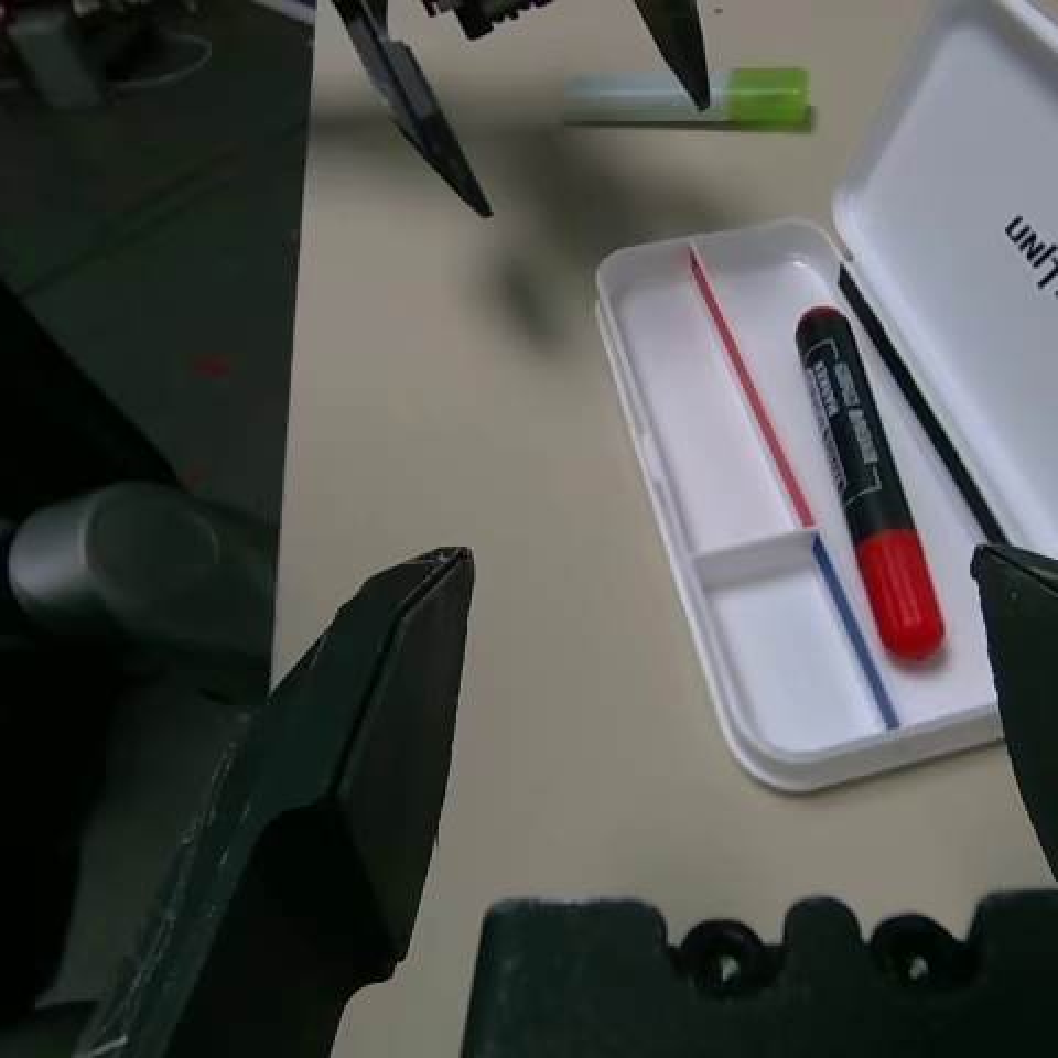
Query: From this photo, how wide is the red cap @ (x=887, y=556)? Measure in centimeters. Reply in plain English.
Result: The real-world width of the red cap @ (x=887, y=556) is close to 1.5 cm.
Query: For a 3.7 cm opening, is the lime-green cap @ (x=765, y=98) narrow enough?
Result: Yes
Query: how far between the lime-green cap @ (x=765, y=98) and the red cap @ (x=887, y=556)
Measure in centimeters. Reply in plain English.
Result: The red cap @ (x=887, y=556) lies at a distance from the lime-green cap @ (x=765, y=98) of about 24.4 cm.
